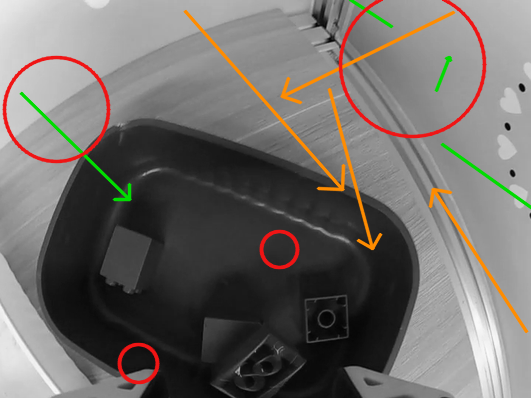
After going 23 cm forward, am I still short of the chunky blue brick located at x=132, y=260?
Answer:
no
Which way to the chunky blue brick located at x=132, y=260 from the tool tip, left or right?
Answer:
left
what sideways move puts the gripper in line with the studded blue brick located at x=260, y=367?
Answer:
right: 0.7 cm
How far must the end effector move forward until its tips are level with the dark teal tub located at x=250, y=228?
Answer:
15.8 cm
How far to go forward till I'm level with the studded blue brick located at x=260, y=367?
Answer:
6.3 cm
